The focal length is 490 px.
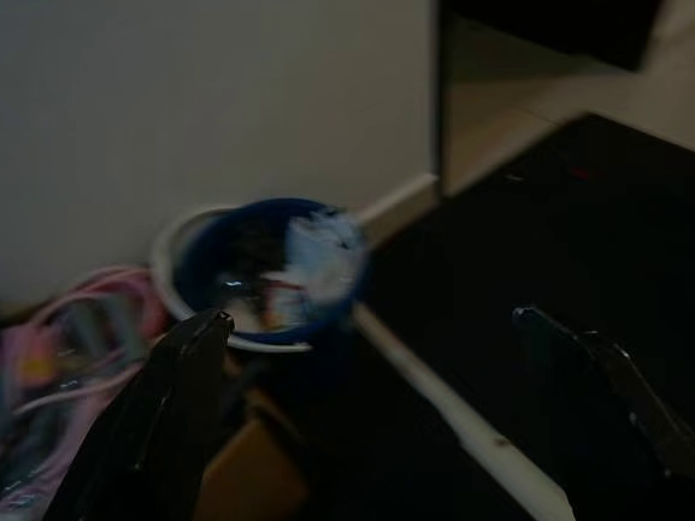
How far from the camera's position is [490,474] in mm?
796

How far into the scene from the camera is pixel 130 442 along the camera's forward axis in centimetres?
6.8

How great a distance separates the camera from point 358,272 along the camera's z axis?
738 millimetres

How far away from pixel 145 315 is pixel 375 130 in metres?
0.558

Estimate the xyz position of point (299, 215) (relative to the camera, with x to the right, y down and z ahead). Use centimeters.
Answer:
(-8.2, -7.6, 83.8)

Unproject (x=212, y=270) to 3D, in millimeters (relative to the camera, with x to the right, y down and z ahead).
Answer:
(-217, 16, 788)

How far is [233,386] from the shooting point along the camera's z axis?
598 millimetres

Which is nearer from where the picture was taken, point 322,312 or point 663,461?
point 663,461

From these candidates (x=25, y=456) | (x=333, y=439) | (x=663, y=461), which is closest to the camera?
(x=663, y=461)

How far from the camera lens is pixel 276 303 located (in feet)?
2.492

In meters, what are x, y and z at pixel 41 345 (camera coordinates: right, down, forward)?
(-0.359, 0.101, 0.569)

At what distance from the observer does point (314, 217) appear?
82.4cm

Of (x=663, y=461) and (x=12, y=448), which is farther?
(x=12, y=448)

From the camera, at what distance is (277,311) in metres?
0.754

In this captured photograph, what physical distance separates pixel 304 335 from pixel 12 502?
377 millimetres

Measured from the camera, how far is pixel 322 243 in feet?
2.540

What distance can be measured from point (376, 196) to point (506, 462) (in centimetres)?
57.9

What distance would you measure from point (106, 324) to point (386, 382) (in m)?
0.500

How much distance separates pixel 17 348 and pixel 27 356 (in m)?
0.018

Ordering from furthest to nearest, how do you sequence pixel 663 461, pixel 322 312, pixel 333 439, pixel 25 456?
pixel 333 439 → pixel 322 312 → pixel 25 456 → pixel 663 461

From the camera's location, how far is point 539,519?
2.462 ft

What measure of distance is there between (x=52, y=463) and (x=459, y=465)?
0.592m

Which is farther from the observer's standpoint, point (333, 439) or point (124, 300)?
point (333, 439)
